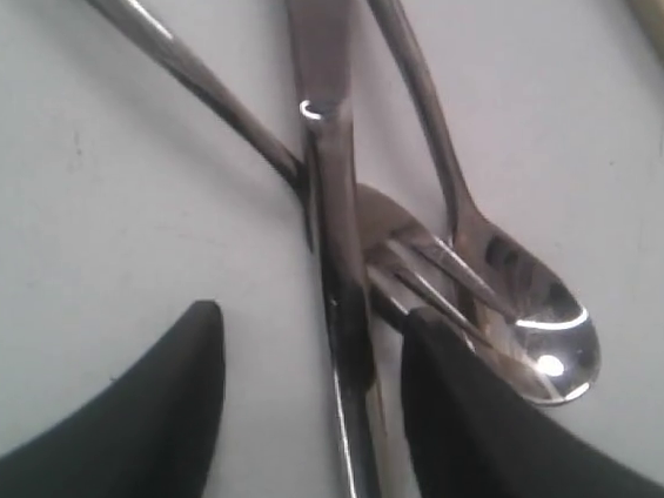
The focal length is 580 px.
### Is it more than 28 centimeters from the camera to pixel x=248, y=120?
no

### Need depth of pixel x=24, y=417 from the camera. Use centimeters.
12.2 centimeters

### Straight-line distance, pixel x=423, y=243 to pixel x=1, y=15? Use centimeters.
10.3 centimeters

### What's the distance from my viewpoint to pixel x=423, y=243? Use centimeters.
13.5 centimeters

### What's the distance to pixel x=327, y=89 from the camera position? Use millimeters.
131 millimeters

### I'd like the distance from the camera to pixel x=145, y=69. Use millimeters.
125 millimeters

